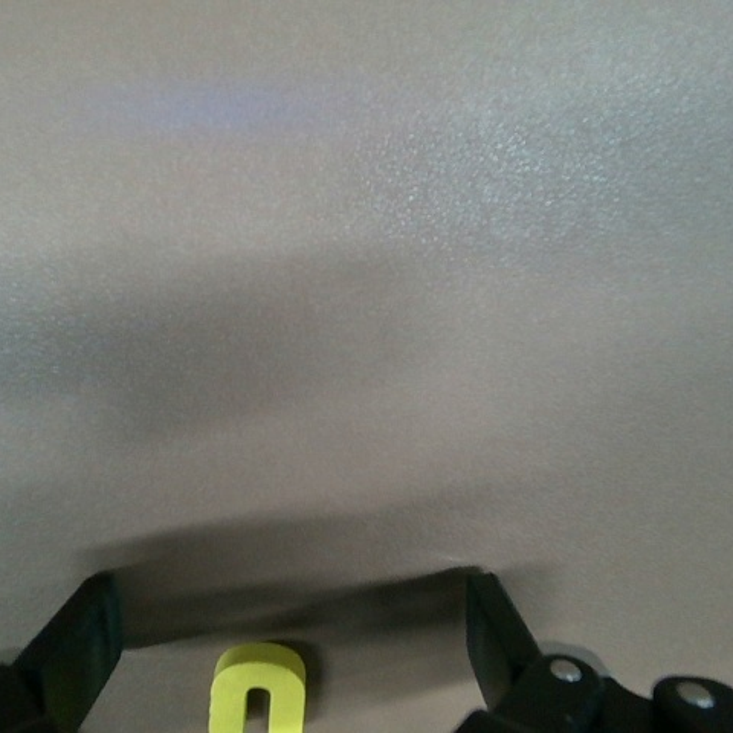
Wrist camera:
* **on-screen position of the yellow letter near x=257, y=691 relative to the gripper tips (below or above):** below
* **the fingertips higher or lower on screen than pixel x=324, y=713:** higher
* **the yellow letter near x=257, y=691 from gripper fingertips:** 1.1 in
